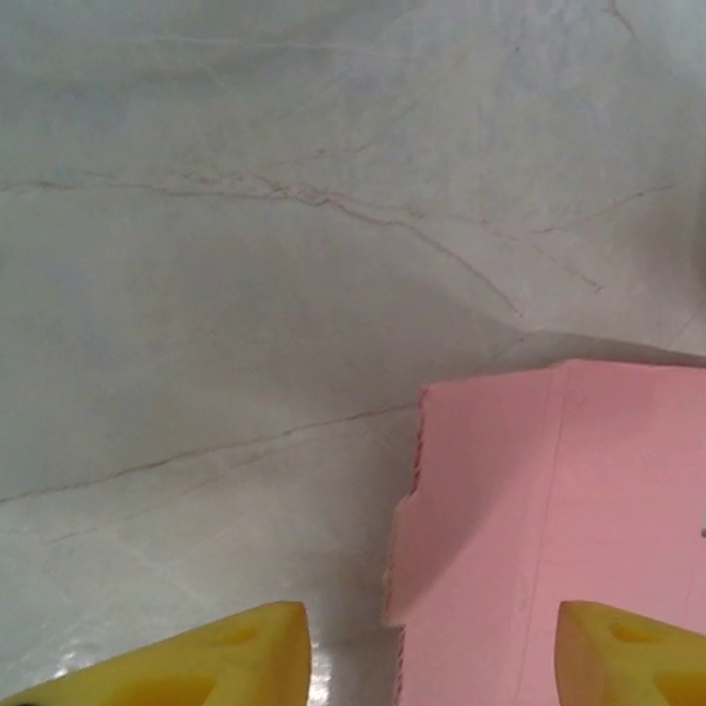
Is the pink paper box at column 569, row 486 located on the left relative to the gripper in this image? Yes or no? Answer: no
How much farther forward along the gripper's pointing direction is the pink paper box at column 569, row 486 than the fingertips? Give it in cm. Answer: 4.2 centimeters
